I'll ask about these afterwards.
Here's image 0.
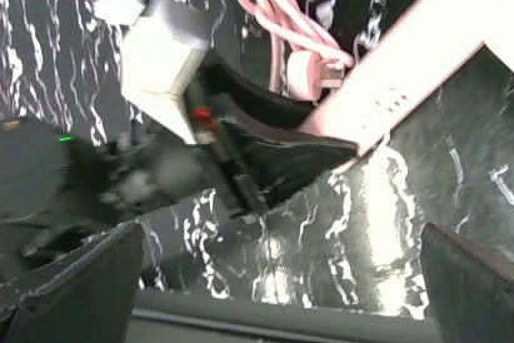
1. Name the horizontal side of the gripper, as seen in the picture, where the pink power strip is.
Right
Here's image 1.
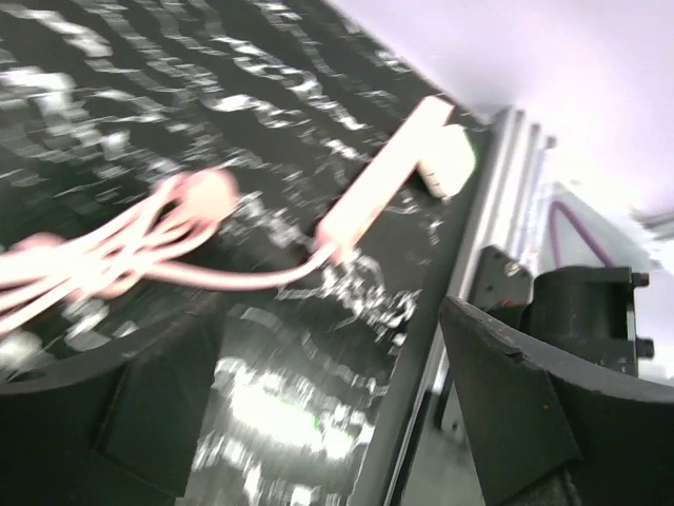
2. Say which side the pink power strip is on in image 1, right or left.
Left
